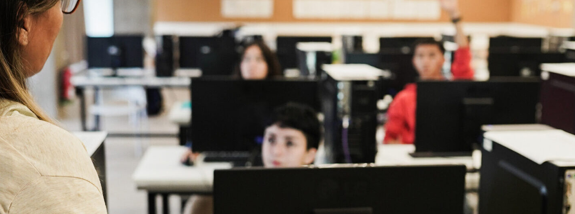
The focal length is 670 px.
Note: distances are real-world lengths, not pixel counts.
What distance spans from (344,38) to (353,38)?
38cm

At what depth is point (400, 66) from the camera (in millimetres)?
5217

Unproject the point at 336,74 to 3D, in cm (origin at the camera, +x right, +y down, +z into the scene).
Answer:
(22, -15, 301)

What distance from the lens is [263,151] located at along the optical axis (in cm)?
263

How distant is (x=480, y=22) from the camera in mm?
12066

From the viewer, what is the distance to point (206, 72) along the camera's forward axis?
220 inches

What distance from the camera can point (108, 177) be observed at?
211 inches

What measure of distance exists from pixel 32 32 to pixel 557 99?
291 centimetres

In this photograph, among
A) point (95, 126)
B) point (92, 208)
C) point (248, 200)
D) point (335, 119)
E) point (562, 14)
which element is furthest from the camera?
point (562, 14)

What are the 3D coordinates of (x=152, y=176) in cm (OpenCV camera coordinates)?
(-59, 30, 292)

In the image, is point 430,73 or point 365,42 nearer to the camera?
point 430,73

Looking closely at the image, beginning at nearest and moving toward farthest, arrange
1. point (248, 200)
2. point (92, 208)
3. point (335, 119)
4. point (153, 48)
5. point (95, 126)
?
point (92, 208) → point (248, 200) → point (335, 119) → point (95, 126) → point (153, 48)

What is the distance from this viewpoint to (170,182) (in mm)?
2871

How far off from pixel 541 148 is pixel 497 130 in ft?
4.54

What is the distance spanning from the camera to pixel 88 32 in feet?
37.2

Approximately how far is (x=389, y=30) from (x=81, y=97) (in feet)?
22.4

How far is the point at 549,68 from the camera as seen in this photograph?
3.32 metres

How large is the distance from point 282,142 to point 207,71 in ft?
10.2

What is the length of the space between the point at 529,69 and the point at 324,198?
14.3ft

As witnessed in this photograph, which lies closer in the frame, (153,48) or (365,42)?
(153,48)

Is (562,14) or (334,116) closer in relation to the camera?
(334,116)

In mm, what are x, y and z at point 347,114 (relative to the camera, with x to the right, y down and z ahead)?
(265, 33, 2929)

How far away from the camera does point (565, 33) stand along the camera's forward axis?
9563 mm
